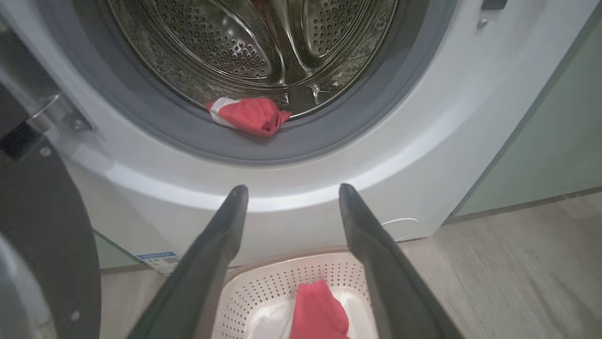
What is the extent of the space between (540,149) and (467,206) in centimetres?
16.2

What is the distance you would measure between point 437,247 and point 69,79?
0.70 meters

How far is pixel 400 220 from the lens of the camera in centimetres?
45.3

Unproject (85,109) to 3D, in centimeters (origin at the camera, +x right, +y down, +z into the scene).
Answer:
(-22.0, -7.2, 22.6)

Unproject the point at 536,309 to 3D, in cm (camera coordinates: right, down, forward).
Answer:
(49.2, 27.2, 44.7)

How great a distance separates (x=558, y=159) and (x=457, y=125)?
0.976 ft

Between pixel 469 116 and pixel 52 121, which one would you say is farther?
pixel 469 116

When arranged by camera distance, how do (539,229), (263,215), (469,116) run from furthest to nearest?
(539,229), (263,215), (469,116)

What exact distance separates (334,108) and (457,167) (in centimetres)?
20.6

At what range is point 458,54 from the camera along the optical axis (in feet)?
0.76

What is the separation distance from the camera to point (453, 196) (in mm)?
407

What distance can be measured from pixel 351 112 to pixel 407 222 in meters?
0.29

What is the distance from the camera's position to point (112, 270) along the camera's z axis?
58.3 cm

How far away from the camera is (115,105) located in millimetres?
227

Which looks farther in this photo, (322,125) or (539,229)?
(539,229)

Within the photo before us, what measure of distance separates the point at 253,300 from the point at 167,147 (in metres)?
0.35

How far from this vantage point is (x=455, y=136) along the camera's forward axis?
29.0cm

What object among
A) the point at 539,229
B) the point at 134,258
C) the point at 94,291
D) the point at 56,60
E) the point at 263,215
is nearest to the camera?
the point at 56,60

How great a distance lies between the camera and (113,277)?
57.4 centimetres

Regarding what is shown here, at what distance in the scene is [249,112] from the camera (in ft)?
1.00

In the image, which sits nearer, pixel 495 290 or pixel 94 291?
pixel 94 291

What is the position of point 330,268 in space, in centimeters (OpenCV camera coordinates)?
(5.7, 17.3, 44.9)

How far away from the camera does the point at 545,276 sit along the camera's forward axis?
1.595ft
